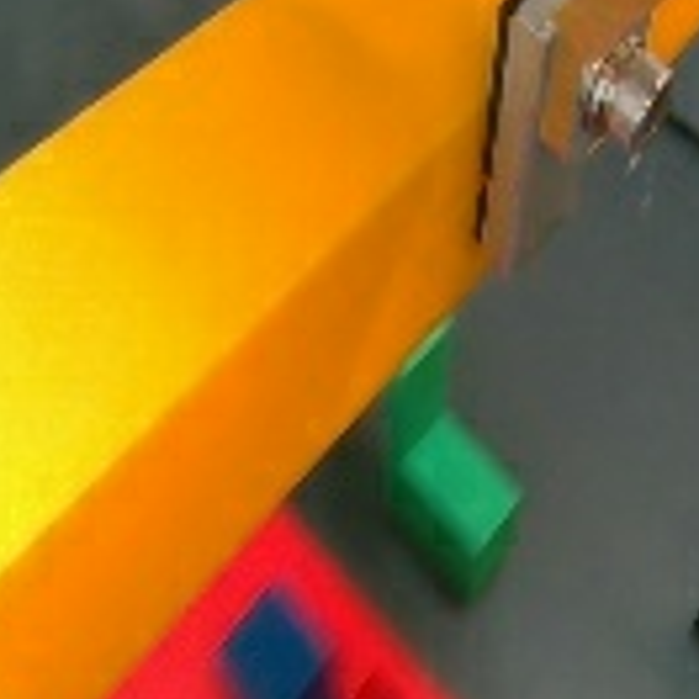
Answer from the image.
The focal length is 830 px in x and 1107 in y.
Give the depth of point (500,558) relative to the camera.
roughly 41.6 cm
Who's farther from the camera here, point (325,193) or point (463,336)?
point (463,336)
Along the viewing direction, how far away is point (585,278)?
roughly 50.6 cm
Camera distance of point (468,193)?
roughly 13.7 cm
